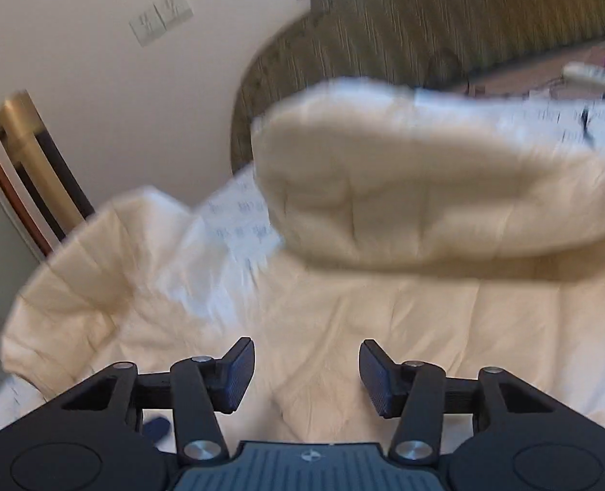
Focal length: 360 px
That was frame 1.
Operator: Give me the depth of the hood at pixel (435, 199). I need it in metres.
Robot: approximately 0.18 m
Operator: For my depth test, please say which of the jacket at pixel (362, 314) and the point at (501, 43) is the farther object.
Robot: the point at (501, 43)
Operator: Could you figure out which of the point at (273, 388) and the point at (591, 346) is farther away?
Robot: the point at (273, 388)
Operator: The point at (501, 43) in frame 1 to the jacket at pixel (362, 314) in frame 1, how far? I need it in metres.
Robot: approximately 1.06 m
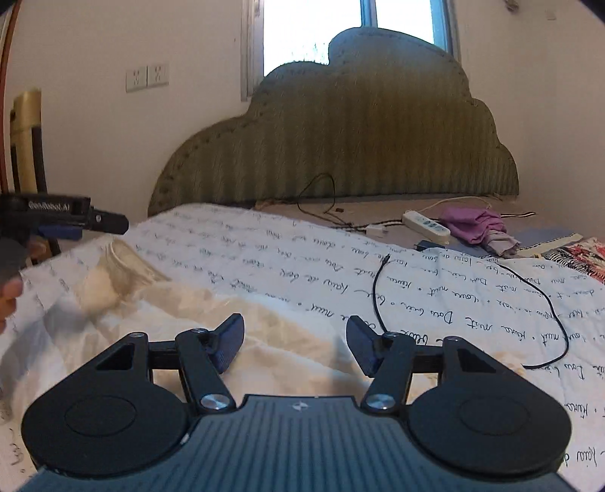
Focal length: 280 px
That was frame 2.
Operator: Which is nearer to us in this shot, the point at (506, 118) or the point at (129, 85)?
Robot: the point at (129, 85)
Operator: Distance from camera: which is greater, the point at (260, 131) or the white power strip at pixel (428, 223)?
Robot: the point at (260, 131)
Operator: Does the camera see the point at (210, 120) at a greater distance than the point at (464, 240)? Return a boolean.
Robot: true
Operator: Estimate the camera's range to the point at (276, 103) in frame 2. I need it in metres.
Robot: approximately 0.90 m
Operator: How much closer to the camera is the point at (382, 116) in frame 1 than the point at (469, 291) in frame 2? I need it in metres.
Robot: 0.23 m
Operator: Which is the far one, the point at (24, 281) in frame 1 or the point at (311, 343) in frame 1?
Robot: the point at (24, 281) in frame 1
